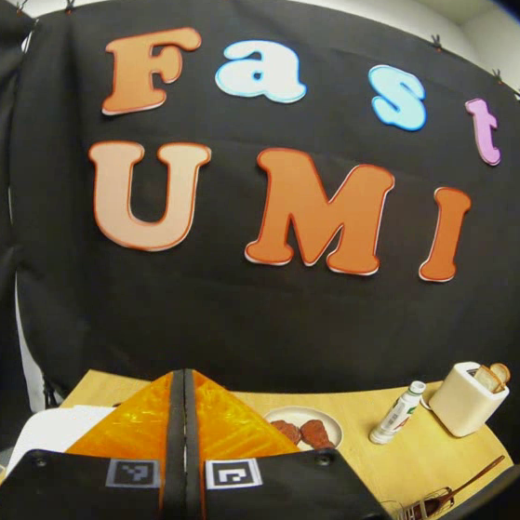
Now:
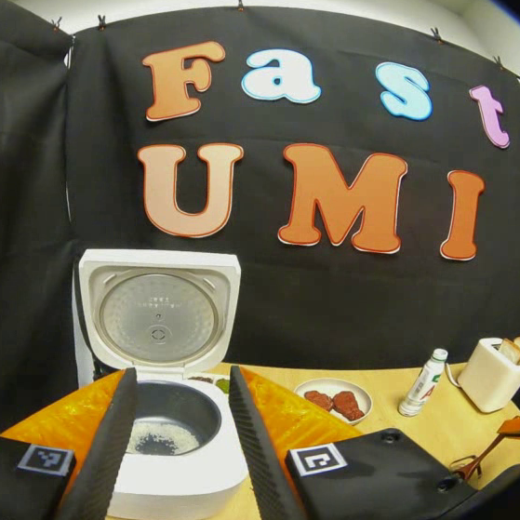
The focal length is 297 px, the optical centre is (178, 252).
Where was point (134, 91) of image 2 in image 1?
[92, 80]
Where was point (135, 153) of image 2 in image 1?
[86, 151]
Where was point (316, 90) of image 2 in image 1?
[301, 89]
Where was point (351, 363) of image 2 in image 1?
[315, 387]
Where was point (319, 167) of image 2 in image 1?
[297, 177]
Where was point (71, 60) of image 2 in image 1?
[28, 44]
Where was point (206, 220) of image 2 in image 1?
[163, 231]
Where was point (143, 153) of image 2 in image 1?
[96, 151]
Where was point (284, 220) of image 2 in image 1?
[253, 234]
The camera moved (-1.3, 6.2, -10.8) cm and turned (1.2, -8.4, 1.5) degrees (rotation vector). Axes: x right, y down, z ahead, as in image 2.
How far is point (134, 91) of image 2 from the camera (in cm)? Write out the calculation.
Match in image 1: (92, 80)
Lens distortion: too large to triangulate
Depth ≈ 90.6 cm
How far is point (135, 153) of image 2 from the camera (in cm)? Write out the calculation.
Match in image 1: (86, 151)
Lens distortion: too large to triangulate
Depth ≈ 94.1 cm
